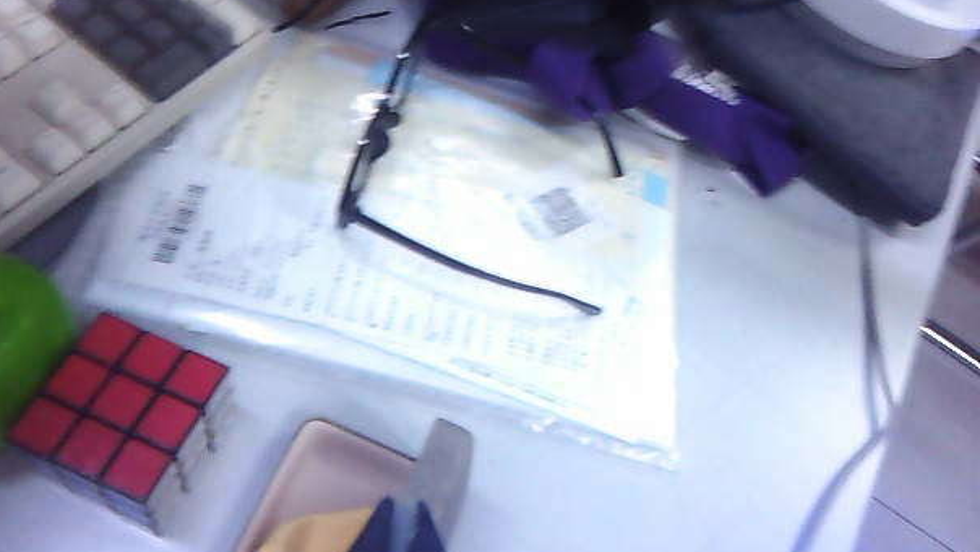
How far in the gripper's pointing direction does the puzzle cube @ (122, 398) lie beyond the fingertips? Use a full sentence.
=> Looking down the gripper's axis, the fingertips are behind the puzzle cube @ (122, 398) by 15 cm.
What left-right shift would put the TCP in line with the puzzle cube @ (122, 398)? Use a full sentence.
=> To line the gripper up with the puzzle cube @ (122, 398), it needs to move 13 cm left.
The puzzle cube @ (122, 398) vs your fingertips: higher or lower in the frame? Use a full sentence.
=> In the frame, the puzzle cube @ (122, 398) appears higher than the fingertips.
